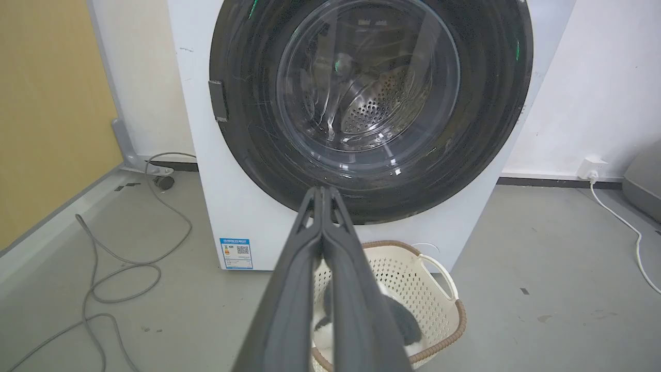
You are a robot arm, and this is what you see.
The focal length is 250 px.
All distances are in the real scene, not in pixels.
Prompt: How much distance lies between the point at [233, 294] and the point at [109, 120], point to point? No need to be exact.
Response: about 796 millimeters

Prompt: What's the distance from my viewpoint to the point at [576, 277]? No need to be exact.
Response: about 728 millimeters

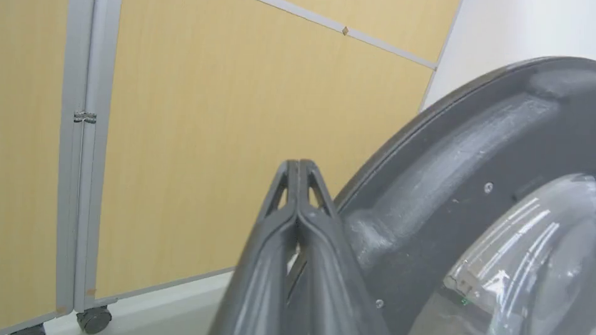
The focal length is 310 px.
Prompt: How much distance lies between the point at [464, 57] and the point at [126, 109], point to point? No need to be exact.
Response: about 1022 millimeters

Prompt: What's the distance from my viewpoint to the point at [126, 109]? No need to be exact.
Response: about 535 millimeters

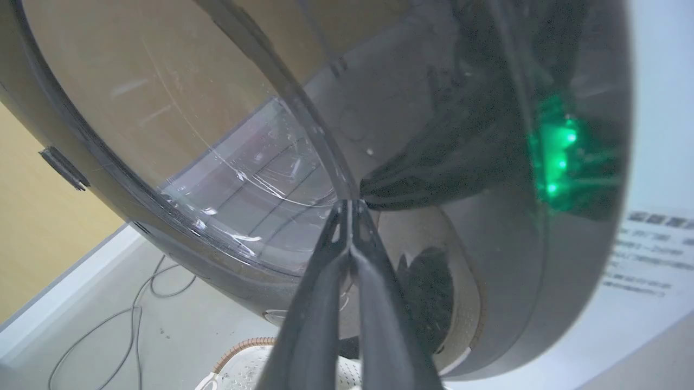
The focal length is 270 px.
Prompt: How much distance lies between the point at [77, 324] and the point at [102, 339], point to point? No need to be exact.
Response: about 141 millimeters

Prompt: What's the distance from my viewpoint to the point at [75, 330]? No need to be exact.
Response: about 685 millimeters

